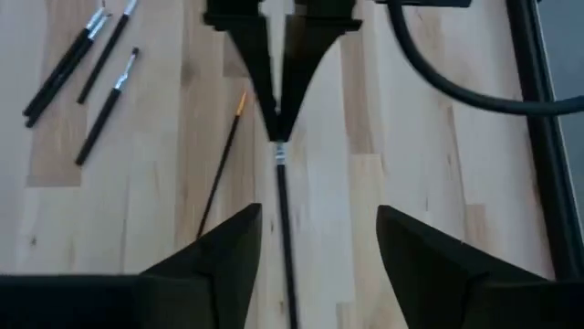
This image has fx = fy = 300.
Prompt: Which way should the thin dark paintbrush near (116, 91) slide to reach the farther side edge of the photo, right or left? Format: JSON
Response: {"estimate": "right"}

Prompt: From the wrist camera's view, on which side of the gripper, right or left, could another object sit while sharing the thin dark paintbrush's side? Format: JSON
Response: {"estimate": "left"}

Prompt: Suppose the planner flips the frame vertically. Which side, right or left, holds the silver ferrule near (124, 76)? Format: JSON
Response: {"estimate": "left"}

